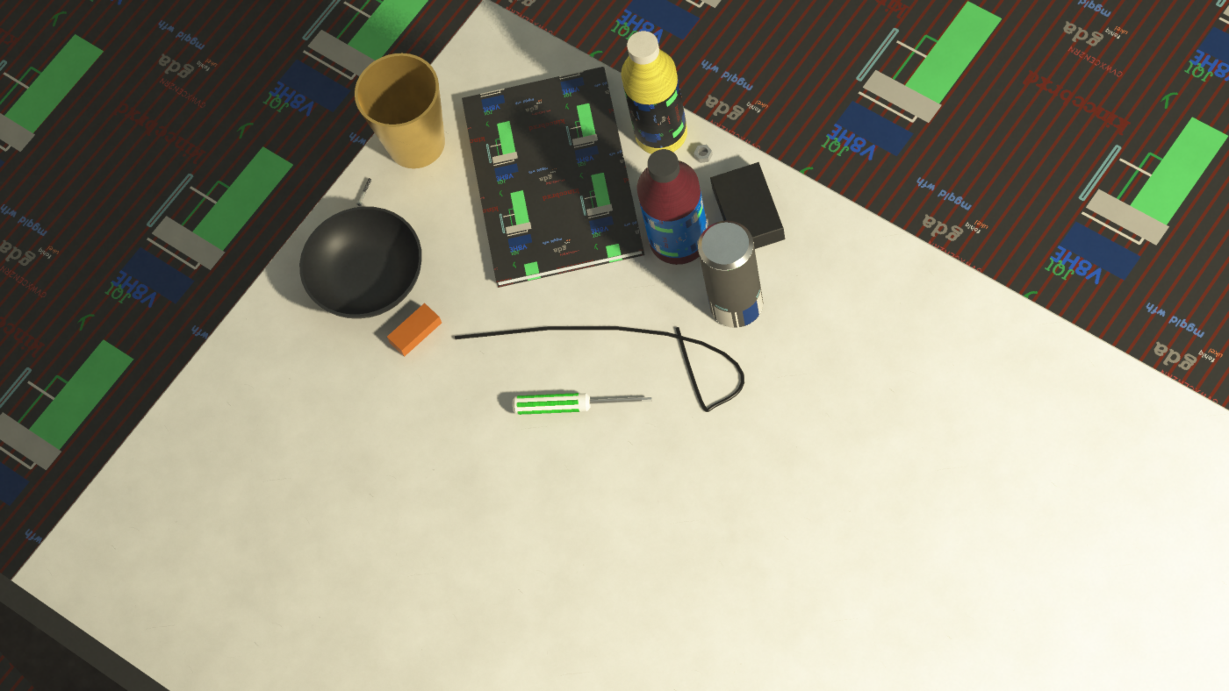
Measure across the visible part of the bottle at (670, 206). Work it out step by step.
True size ≈ 5.9 cm
Edges: (642, 212), (701, 200)
Size in the image = √((701 - 642)² + (212 - 200)²) = 60 px
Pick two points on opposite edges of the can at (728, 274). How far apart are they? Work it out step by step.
True size ≈ 5.2 cm
Edges: (704, 279), (757, 269)
Size in the image = √((757 - 704)² + (279 - 269)²) = 54 px
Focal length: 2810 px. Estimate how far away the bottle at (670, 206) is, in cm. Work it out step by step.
Depth = focal length · true size / size in the image = 2810 · 5.9 / 60 = 276.3 cm
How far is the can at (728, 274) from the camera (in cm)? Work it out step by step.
Depth = focal length · true size / size in the image = 2810 · 5.2 / 54 = 270.6 cm
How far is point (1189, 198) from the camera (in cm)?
344.6
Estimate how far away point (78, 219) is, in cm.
362.6
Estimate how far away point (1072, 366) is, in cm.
271.3
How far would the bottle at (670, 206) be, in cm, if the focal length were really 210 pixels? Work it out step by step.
Depth = focal length · true size / size in the image = 210 · 5.9 / 60 = 20.6 cm
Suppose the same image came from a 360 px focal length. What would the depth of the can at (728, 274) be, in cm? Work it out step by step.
Depth = focal length · true size / size in the image = 360 · 5.2 / 54 = 34.7 cm
